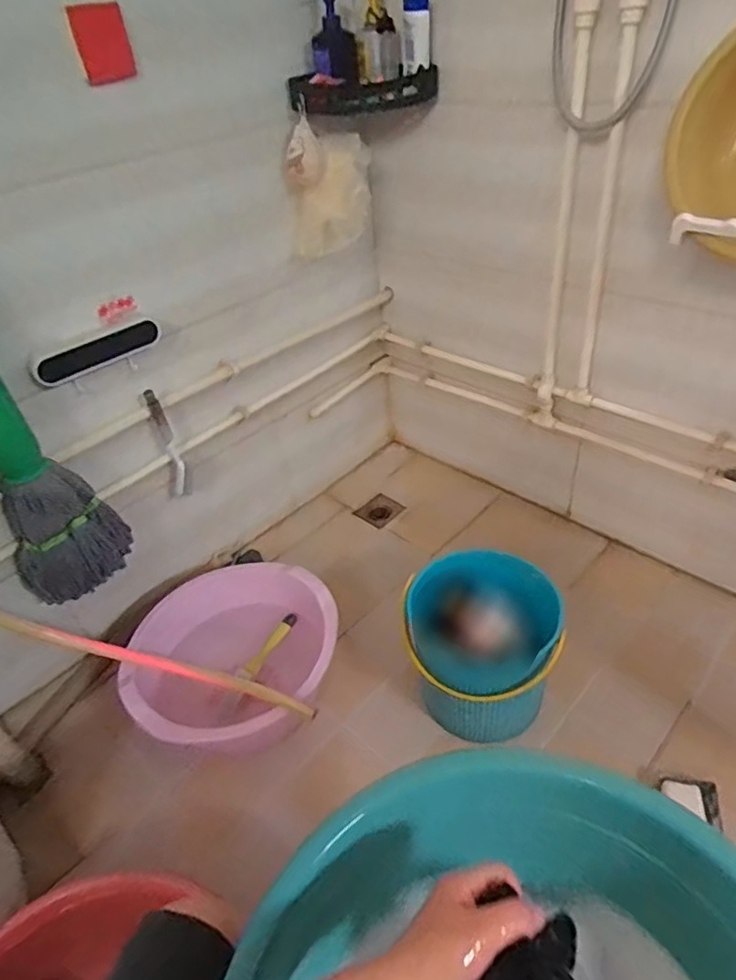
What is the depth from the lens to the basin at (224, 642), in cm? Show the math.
Edges: (119, 665), (330, 664)
True span across the view ~ 40.1 cm
Span in the image = sqrt((330 - 119)**2 + (665 - 664)**2) = 211 px
Focal length ~ 590 px
Distance from the camera = focal length * true span / span in the image = 590 * 40.1 / 211 = 112.1 cm
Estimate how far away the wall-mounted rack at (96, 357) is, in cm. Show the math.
Edges: (33, 379), (157, 326)
True span across the view ~ 23.2 cm
Span in the image = sqrt((157 - 33)**2 + (379 - 326)**2) = 135 px
Distance from the camera = focal length * true span / span in the image = 590 * 23.2 / 135 = 101.4 cm
